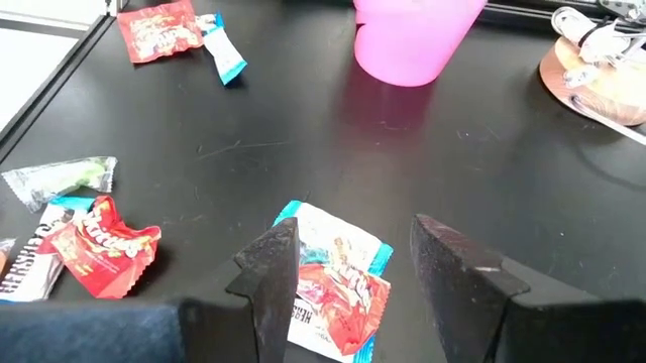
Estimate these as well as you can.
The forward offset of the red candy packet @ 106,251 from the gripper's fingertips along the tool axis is 9.5 cm.
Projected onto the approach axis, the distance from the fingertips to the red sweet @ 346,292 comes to 7.7 cm.
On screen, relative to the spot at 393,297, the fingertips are higher.
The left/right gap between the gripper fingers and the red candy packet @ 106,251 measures 15.7 cm left.
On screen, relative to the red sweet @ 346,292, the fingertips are higher.
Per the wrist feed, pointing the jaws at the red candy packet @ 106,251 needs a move down.
